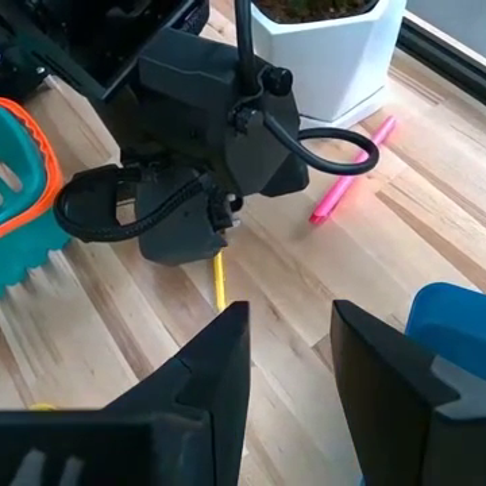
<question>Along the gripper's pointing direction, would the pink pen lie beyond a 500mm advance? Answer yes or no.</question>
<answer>no</answer>
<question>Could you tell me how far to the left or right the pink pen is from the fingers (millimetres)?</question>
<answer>55mm to the right</answer>
